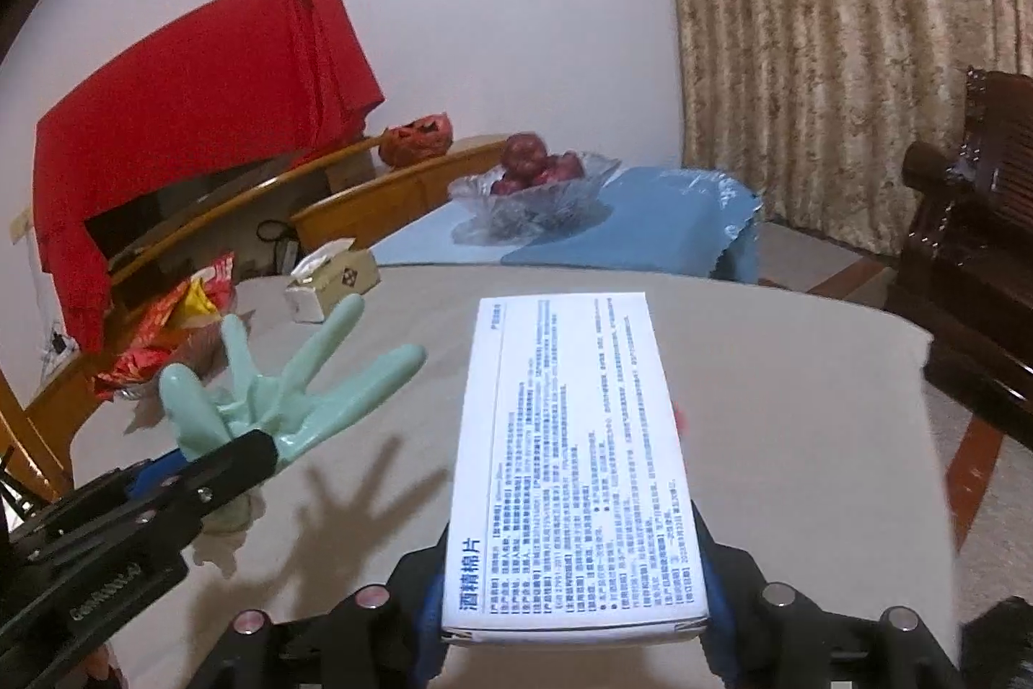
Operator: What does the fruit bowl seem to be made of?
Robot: It seems to be made of clear glass or clear plastic.
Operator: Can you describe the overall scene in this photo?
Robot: A gripper holds up a printed carton above a covered table in a room, while another black gripper arm at the left is next to a rubber glove. Behind them are a tissue box, snack packets, a bowl of fruit, and a large draped cloth against the wall. A patterned curtain and a dark wooden seat are on the right.
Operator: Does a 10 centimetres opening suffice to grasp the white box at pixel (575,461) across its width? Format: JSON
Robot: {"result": true}
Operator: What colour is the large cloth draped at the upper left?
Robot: Bright red
